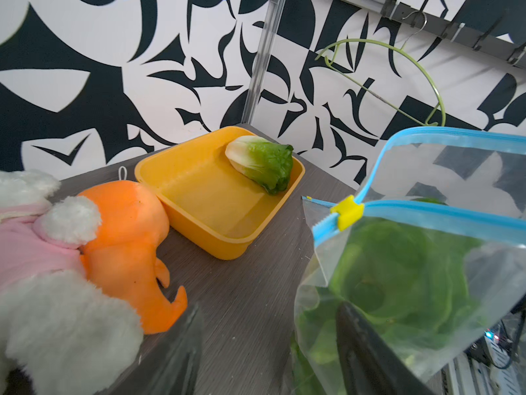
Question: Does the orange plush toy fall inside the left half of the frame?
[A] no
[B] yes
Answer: B

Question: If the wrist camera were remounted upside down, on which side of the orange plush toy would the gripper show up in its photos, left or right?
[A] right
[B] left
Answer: B

